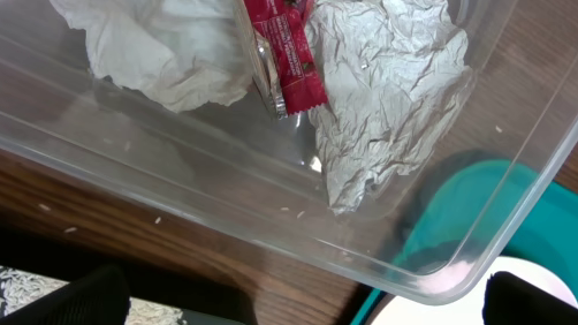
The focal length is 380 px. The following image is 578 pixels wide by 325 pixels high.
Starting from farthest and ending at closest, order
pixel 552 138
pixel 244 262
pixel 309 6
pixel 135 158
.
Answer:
1. pixel 244 262
2. pixel 135 158
3. pixel 309 6
4. pixel 552 138

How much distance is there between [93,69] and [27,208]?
107mm

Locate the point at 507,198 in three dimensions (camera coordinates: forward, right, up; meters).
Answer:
(0.158, 0.095, -0.016)

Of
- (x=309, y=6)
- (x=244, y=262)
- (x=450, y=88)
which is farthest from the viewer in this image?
(x=244, y=262)

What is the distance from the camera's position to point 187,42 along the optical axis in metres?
0.199

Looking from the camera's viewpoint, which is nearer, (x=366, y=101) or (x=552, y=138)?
(x=552, y=138)

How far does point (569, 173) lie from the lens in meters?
0.269

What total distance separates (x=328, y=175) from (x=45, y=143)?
0.426ft

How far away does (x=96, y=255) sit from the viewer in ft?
0.832

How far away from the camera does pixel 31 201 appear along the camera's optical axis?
0.240 meters

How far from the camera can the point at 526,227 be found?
0.901 feet

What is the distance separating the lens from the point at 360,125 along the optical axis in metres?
0.218

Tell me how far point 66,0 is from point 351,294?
25.4 cm

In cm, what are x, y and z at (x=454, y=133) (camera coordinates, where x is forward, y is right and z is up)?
(23.9, 10.8, 1.9)

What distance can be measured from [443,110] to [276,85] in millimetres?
108

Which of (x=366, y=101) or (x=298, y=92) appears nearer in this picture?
(x=298, y=92)

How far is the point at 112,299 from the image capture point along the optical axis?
92 millimetres

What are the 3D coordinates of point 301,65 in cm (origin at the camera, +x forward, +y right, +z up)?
(17.3, 0.6, 4.5)

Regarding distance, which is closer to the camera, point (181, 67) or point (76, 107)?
point (181, 67)

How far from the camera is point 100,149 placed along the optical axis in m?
0.233

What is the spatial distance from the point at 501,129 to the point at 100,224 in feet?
0.891

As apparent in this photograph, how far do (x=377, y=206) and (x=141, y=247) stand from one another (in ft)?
0.531

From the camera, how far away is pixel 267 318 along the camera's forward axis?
0.920 ft
